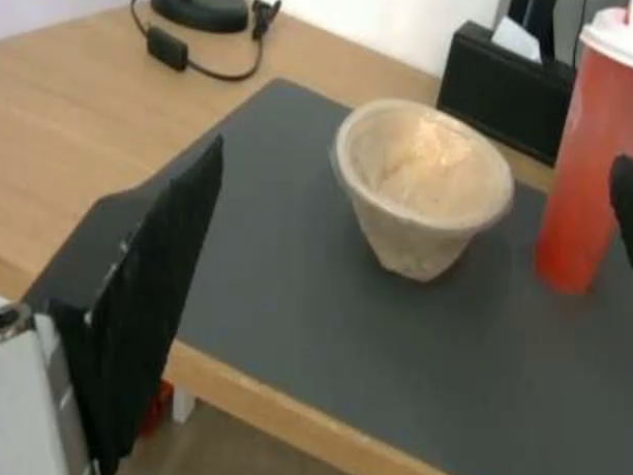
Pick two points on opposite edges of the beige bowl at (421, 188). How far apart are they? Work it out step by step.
True size ≈ 14.2 cm
Edge pixels: (350, 113), (471, 240)
Apparent size = √((471 - 350)² + (240 - 113)²) = 175 px
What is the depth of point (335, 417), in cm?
29.9
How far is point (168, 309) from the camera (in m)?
0.104
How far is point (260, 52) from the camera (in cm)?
72.3
